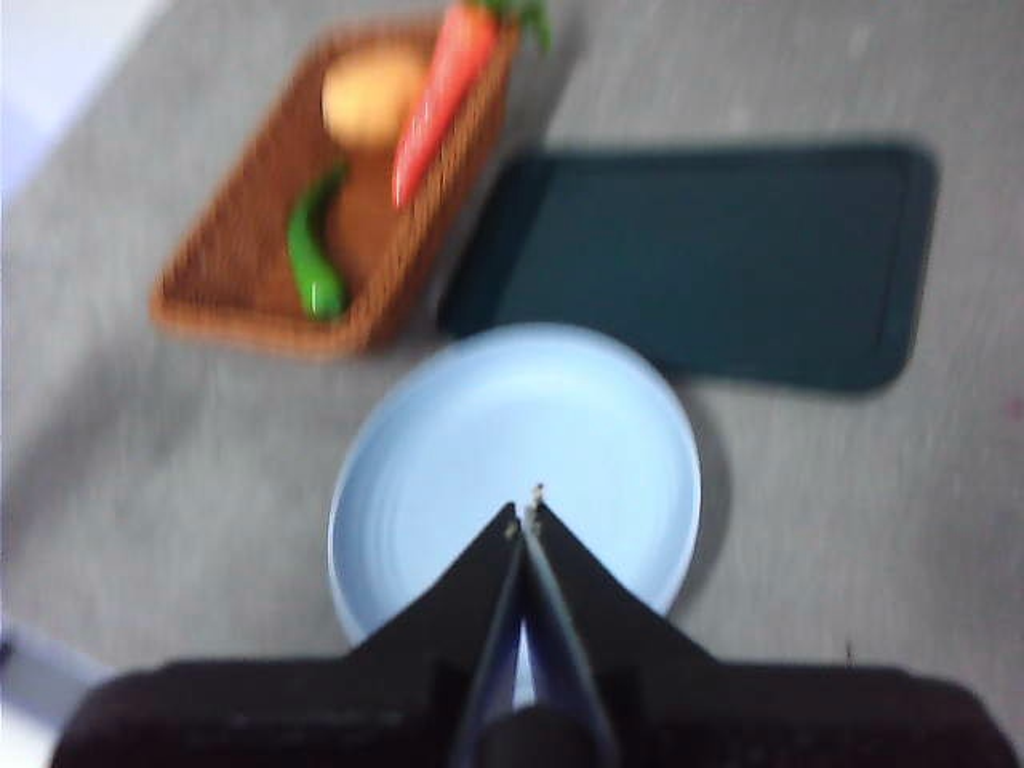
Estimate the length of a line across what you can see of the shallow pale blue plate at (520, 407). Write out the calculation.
Actual span ≈ 19.8 cm
Edges: (334, 493), (696, 459)
Apparent span = √((696 − 334)² + (493 − 459)²) = 364 px
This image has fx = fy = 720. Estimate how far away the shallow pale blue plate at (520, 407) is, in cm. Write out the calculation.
Depth = focal length × actual span / apparent span = 720 × 19.8 / 364 = 39.2 cm
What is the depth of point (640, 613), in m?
0.09
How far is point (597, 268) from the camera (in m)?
0.43
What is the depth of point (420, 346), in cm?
46.3
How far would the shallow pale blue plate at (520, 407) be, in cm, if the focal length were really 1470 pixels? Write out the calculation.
Depth = focal length × actual span / apparent span = 1470 × 19.8 / 364 = 80.0 cm
